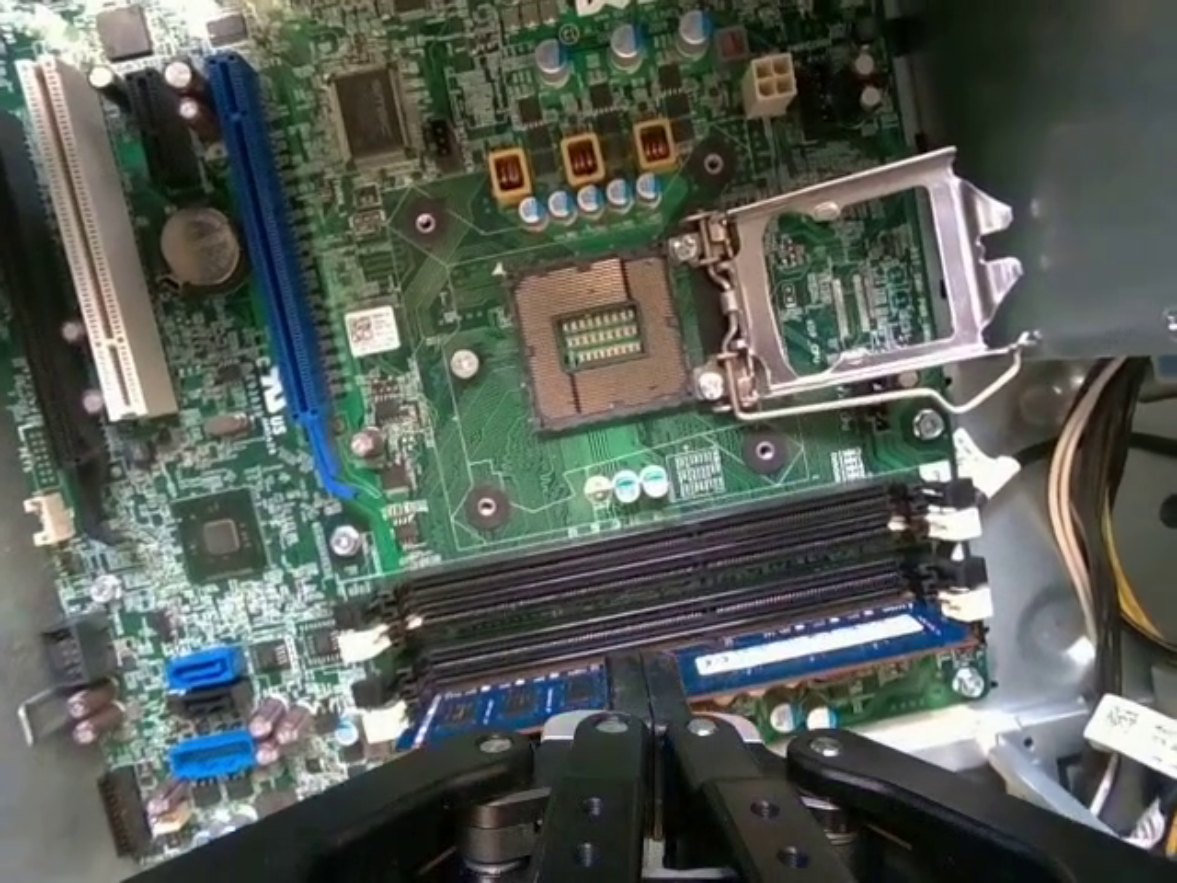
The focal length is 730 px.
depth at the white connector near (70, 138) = 172 mm
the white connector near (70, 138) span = 87 mm
